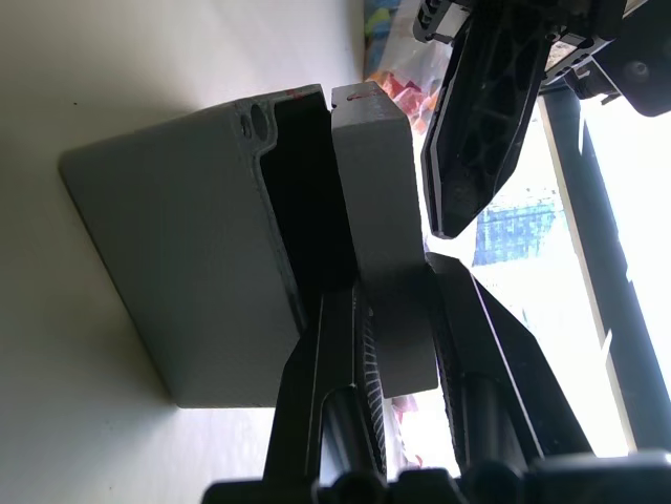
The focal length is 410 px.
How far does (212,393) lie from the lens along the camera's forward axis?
0.339ft

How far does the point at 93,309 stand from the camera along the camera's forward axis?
9.2cm

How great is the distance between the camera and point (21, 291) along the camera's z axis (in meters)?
0.077

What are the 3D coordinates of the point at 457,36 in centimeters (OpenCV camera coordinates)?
(4.1, -7.3, 13.9)

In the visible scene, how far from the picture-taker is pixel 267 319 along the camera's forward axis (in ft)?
0.301

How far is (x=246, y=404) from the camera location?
10.3cm

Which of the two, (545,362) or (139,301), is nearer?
(545,362)

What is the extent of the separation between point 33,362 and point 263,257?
4.8 centimetres

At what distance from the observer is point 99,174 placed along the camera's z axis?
8.6 centimetres

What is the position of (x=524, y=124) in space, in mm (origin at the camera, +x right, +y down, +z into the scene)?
(57, -38, 123)

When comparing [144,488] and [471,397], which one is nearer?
[471,397]

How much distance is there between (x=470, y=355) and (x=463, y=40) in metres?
0.113

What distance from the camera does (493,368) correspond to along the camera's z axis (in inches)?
2.42

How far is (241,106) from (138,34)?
63 millimetres

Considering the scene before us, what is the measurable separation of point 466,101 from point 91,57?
0.102 m

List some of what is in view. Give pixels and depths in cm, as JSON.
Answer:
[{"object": "box", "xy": [179, 273], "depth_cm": 9.1}]

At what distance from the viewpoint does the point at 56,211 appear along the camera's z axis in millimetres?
86

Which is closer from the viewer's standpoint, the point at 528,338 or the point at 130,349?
the point at 528,338
